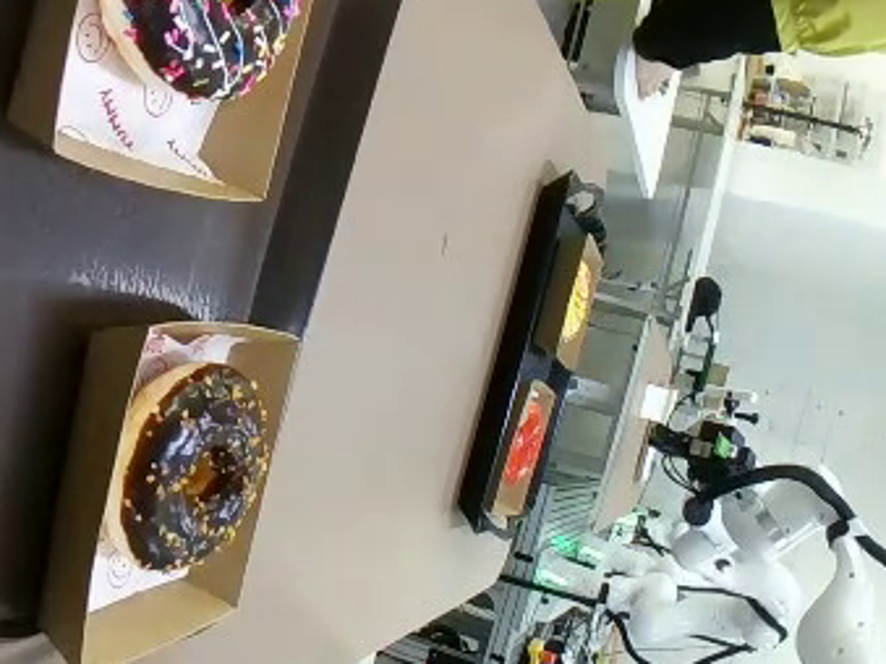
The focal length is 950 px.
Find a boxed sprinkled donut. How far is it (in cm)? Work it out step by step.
Position in the image: (181, 398)
Opposite edges: (131, 661), (198, 325)
Span in pixels = √((198 − 131)² + (661 − 325)²) = 343 px
True span ≈ 14.6 cm
Depth = focal length × true span ÷ span in pixels = 950 × 14.6 ÷ 343 = 40.4 cm
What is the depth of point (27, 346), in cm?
32.2
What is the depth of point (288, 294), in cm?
46.6
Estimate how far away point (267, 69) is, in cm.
33.7
